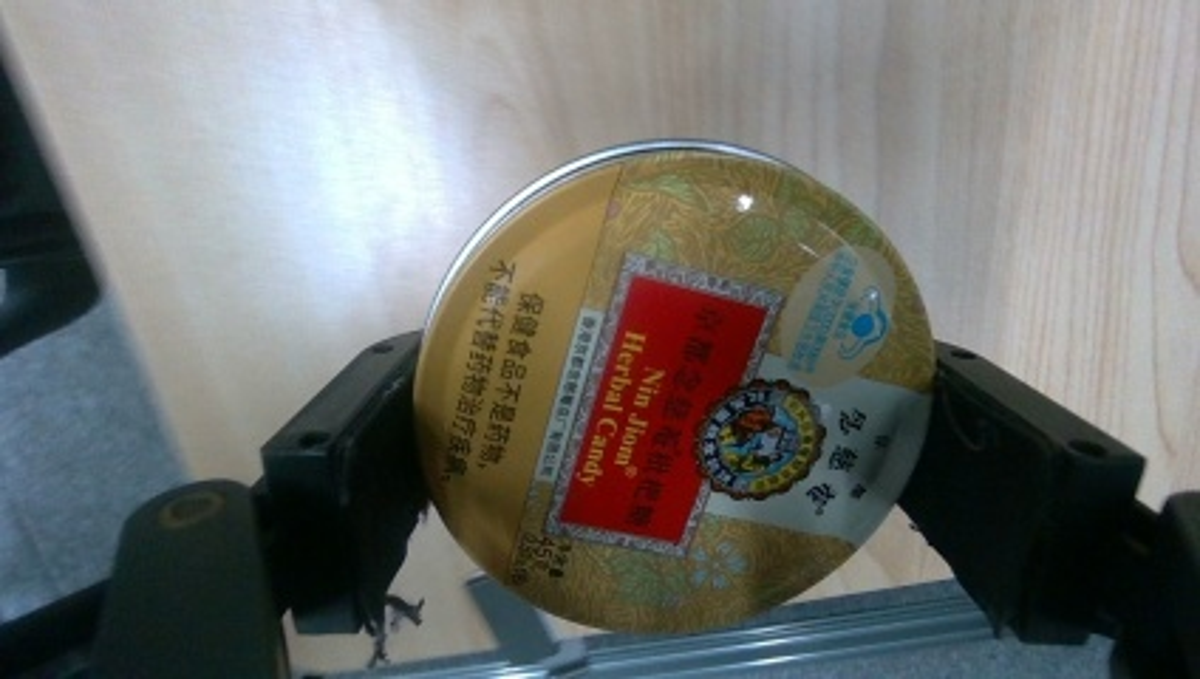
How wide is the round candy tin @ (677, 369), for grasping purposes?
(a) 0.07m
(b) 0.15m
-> a
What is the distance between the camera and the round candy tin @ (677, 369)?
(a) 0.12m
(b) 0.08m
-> b
